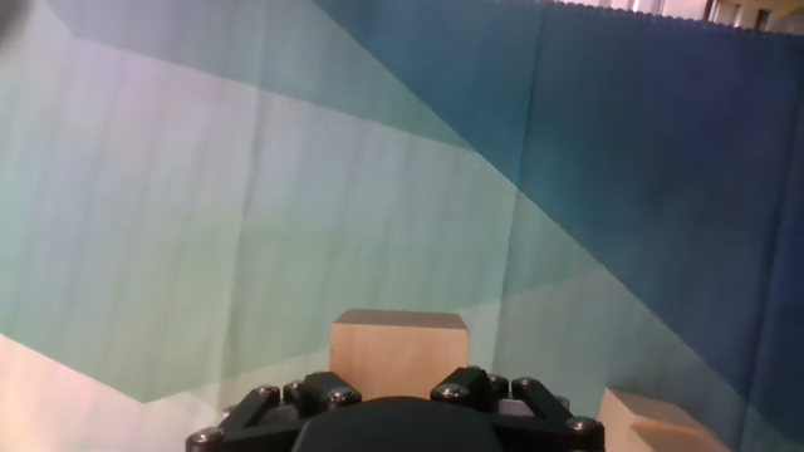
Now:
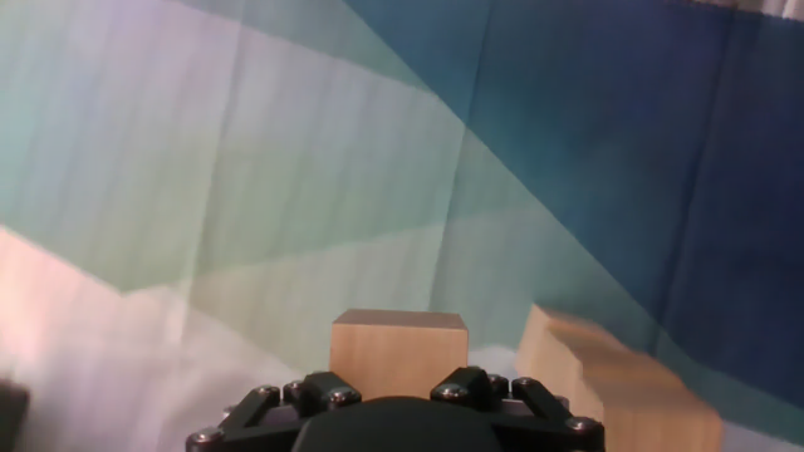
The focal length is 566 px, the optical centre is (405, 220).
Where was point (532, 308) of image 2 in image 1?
[604, 392]
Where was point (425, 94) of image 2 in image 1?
[469, 157]
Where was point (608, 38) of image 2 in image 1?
[674, 82]
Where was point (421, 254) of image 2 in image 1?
[475, 336]
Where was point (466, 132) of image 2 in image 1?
[518, 195]
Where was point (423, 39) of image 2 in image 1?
[464, 95]
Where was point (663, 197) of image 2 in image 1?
[746, 257]
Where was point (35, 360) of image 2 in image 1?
out of view
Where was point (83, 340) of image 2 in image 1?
out of view
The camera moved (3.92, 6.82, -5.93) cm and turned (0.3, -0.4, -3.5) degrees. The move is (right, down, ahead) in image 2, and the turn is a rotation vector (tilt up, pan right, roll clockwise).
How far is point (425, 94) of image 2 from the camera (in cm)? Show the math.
Match in image 1: (469, 157)
Lens distortion: small
Corrected for the turn = (469, 157) rotated by (-0.3, 0.4, 3.5) degrees = (477, 164)
Disparity in y = 164 - 94 = 70 px
Pixels from centre = 164 - 220 = -56 px
Depth = (focal length × move down - pixels from centre × move ahead) / disparity = (566 × 6.82 - (-56) × (-5.93)) / 70 = (3860.12 - 332.08) / 70 = 3528.04 / 70 = 50.4 cm
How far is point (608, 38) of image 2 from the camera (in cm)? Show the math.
Match in image 1: (674, 82)
Lens distortion: small
Corrected for the turn = (674, 82) rotated by (-0.3, 0.4, 3.5) degrees = (686, 101)
Disparity in x = 686 - 608 = 78 px
Pixels from centre = 686 - 405 = 281 px
Depth = (focal length × move right - pixels from centre × move ahead) / disparity = (566 × 3.92 - 281 × (-5.93)) / 78 = (2218.72 - (-1666.33)) / 78 = 3885.05 / 78 = 49.8 cm
